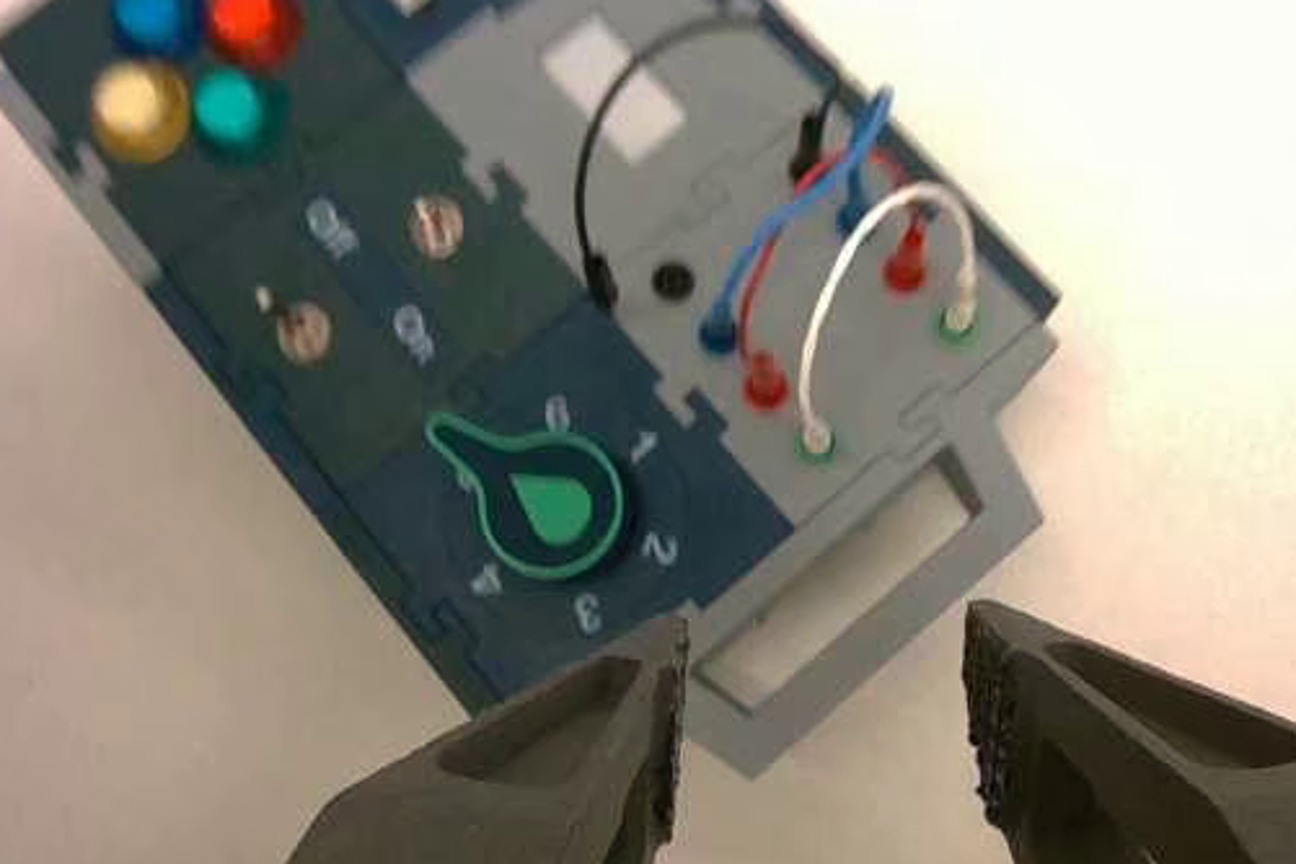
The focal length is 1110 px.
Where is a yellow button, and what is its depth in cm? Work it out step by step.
Location: (138, 89)
Edge pixels: (142, 63), (142, 164)
Size in the image = 164 - 63 = 101 px
Real size ≈ 3.3 cm
Depth = focal length · real size / size in the image = 1110 · 3.3 / 101 = 36.3 cm
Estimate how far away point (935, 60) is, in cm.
44.2
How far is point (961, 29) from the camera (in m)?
0.443
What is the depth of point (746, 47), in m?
0.361
